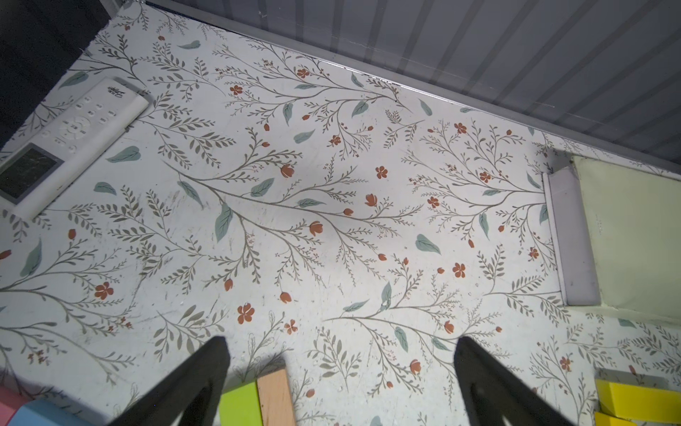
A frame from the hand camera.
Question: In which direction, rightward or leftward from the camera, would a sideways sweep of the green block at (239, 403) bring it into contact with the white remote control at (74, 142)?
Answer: Leftward

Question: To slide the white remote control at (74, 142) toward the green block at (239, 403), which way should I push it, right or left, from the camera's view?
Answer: Right

